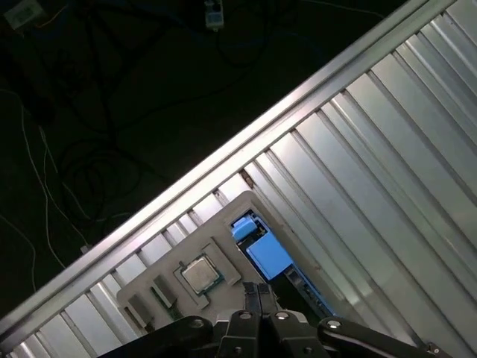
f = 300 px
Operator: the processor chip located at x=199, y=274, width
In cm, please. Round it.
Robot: Around 3 centimeters, I'd say.
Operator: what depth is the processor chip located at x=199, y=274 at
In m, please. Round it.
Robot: Approximately 0.34 meters.
